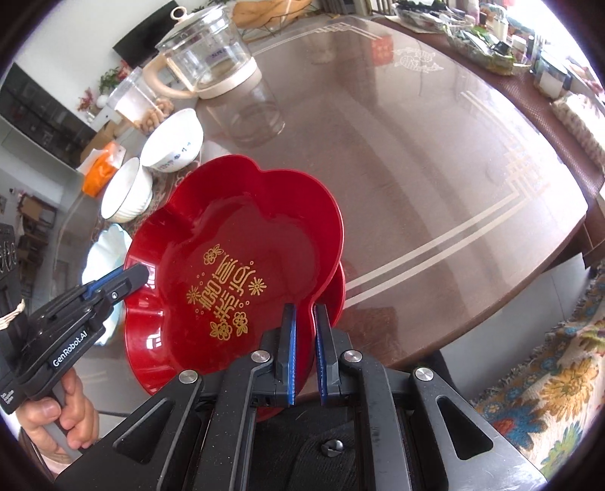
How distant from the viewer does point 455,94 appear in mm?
217

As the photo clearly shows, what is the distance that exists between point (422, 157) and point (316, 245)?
165mm

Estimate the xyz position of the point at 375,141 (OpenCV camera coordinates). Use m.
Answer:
(0.084, -0.121, 0.230)

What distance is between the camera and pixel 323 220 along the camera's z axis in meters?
0.134

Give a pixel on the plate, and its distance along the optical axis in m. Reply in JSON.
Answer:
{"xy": [235, 280], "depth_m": 0.160}

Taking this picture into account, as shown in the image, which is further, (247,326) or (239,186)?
(239,186)

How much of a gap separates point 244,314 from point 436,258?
162 millimetres

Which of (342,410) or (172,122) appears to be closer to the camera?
(342,410)

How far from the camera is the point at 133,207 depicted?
0.912 feet

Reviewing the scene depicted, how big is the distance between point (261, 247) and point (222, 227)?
4.3 centimetres

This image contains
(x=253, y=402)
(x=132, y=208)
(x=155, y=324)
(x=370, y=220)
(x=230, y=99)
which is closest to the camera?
(x=253, y=402)

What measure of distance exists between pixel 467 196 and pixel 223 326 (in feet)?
0.799

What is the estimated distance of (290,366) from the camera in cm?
7.2

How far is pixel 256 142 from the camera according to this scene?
28.4cm

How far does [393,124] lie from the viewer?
23.0 cm

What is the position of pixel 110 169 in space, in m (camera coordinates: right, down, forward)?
(-0.463, -0.199, 0.409)

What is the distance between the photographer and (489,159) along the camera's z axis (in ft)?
0.594

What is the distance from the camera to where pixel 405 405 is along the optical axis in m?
0.061
